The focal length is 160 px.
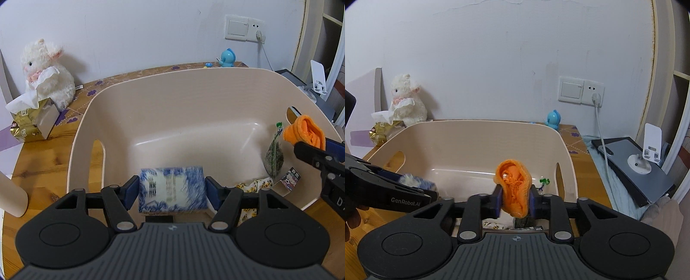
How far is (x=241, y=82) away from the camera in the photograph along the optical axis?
0.749 ft

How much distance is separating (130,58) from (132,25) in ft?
0.360

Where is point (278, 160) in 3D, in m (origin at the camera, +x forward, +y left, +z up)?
(0.206, -0.161, -0.031)

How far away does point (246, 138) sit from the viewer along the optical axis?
27.1 cm

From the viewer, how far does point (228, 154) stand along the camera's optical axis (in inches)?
9.96

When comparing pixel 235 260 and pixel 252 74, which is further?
pixel 252 74

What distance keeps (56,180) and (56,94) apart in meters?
0.245

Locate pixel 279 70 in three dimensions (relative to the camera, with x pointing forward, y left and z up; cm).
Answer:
(53.3, -46.0, 30.3)

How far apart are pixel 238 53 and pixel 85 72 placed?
535 mm

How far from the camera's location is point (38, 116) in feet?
0.928

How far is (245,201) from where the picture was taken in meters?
0.089

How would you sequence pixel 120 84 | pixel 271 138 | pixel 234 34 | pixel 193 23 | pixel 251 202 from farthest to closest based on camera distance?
1. pixel 234 34
2. pixel 193 23
3. pixel 271 138
4. pixel 120 84
5. pixel 251 202

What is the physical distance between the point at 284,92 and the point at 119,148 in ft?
0.930

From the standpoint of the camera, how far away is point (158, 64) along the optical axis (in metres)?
0.483

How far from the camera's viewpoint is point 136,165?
0.253 m

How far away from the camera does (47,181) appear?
9.31 inches

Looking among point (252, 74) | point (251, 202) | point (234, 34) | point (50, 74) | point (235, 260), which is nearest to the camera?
point (235, 260)

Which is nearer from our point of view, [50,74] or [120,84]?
[120,84]

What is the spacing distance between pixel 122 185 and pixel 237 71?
24.0cm

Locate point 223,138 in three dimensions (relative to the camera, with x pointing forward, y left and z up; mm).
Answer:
(275, -89, 5)

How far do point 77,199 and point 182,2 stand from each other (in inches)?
19.94

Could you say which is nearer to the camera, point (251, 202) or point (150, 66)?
point (251, 202)

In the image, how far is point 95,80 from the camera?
0.468 meters
